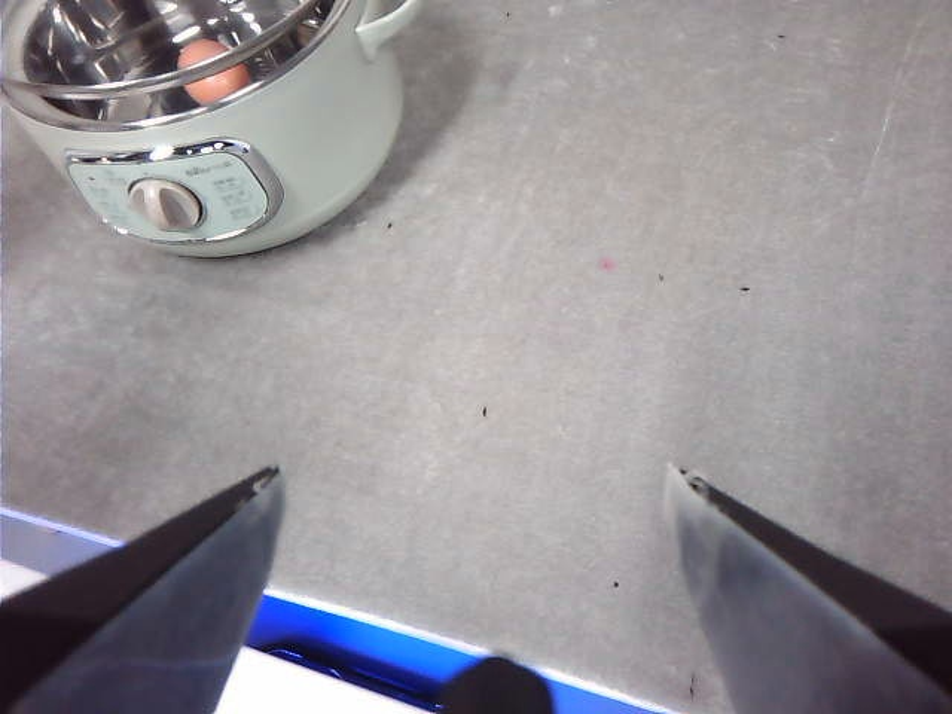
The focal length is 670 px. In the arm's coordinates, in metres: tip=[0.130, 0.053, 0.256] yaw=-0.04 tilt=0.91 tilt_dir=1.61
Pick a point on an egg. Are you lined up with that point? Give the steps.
Egg: pixel (219, 88)
Going straight down, the gripper lands at: (524, 648)
Error right in the image ≈ -0.155 m
Error up in the image ≈ 0.259 m
Image right, in the arm's axes = (cos(yaw), sin(yaw)) = (cos(-0.04), sin(-0.04)) = (0.999, -0.040)
Image up, in the arm's axes = (-sin(yaw), cos(yaw)) = (0.040, 0.999)
Move = error right × image right + error up × image up = -0.155 × (0.999, -0.040) + 0.259 × (0.040, 0.999) = (-0.144, 0.265) m
New position = tip + move = (0.130, 0.053) + (-0.144, 0.265) = (-0.014, 0.318) m
Distance to move = √((-0.144)² + 0.265²) = 0.302 m
Lined up (within 0.02 m)? 0.302 ≥ 0.02, so no
